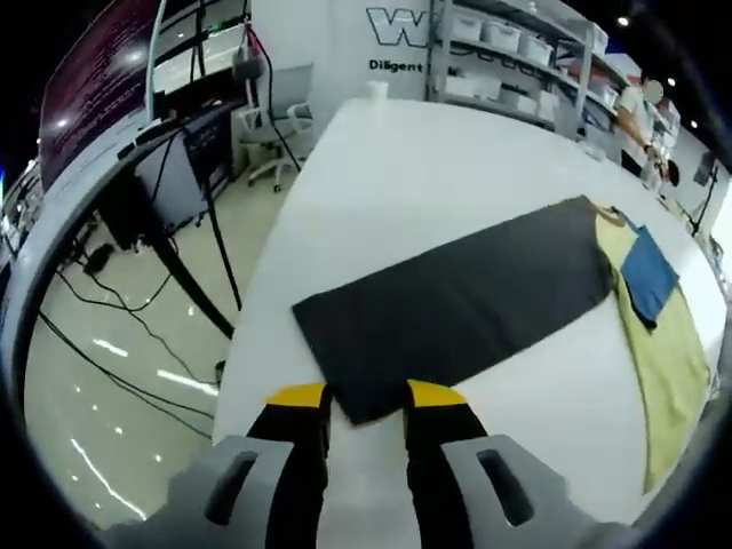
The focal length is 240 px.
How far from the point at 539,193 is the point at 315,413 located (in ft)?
1.234

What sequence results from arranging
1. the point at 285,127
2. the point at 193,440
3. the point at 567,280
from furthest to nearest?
1. the point at 285,127
2. the point at 193,440
3. the point at 567,280

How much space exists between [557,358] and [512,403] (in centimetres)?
5.3

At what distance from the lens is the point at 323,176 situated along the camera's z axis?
286 mm

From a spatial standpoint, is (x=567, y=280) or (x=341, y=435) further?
(x=567, y=280)

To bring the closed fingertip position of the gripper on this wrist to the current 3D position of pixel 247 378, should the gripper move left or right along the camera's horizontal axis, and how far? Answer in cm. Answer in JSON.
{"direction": "left", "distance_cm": 7.3}

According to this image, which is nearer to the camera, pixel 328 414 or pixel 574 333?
pixel 328 414

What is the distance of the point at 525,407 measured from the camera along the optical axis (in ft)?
0.360

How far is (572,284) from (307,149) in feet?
7.638

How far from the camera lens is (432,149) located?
1.177 feet

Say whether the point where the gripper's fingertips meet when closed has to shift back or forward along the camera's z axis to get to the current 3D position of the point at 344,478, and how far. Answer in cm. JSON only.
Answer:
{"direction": "back", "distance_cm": 3.3}

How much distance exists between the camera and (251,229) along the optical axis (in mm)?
1447

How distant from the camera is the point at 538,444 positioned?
92 millimetres

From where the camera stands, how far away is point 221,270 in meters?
1.225

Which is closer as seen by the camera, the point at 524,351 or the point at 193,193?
the point at 524,351

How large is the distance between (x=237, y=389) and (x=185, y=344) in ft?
4.096

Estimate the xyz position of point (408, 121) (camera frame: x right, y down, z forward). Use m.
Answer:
(0.090, -0.364, 0.494)

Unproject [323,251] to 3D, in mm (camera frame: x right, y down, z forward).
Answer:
(-39, -19, 196)

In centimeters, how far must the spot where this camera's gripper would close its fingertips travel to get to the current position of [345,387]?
1.7

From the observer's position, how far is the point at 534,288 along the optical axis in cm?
16.9

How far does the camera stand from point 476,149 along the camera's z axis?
0.382 metres

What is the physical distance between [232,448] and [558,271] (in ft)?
0.860

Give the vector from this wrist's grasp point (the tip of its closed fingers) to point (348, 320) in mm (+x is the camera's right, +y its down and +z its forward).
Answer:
(-12, -21, 29)

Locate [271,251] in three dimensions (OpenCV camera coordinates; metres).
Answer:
(-0.085, -0.020, 0.196)

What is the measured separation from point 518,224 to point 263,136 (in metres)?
1.833

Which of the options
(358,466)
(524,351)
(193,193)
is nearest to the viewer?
(358,466)

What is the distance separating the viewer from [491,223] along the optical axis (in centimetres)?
22.4
